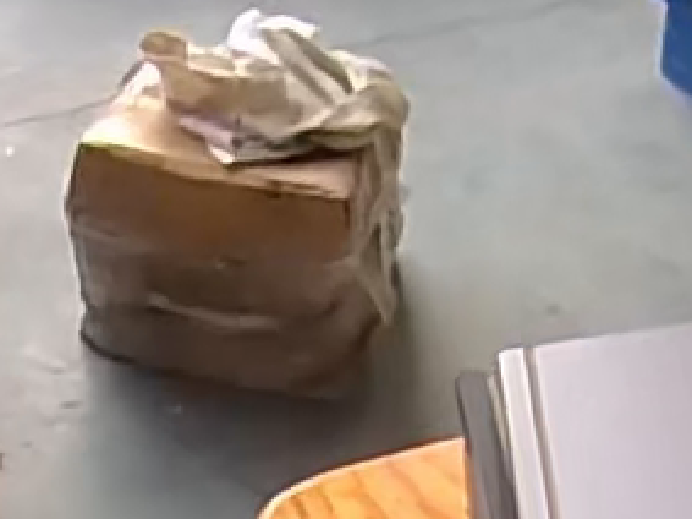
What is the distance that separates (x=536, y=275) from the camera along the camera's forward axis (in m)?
1.656

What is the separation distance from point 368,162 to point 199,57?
188mm

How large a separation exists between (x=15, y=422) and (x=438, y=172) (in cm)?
65.1

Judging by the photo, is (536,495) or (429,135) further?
(429,135)

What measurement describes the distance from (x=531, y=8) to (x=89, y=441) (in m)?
1.157

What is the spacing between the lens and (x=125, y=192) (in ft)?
4.466

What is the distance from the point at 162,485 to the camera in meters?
1.403

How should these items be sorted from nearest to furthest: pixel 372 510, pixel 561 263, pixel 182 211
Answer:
pixel 372 510
pixel 182 211
pixel 561 263

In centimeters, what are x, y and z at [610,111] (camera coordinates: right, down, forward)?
(34.4, -19.2, 198.3)

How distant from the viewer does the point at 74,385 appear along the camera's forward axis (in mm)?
1461

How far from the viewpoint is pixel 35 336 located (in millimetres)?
1499

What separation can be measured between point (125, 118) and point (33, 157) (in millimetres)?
362

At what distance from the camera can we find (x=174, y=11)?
2183 millimetres

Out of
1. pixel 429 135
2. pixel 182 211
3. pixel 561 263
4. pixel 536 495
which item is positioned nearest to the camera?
pixel 536 495

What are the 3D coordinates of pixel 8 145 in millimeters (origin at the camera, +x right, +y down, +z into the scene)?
(-406, -137, 1770)

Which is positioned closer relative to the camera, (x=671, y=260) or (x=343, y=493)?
(x=343, y=493)

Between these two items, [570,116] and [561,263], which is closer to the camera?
[561,263]

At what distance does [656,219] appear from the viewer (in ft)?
5.782

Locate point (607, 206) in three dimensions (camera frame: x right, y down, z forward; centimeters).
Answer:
(30.8, -6.1, 178.5)

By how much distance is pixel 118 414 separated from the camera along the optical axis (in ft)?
4.736

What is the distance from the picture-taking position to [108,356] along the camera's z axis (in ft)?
4.884

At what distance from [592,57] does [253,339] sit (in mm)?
885

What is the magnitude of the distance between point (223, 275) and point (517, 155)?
0.608 meters
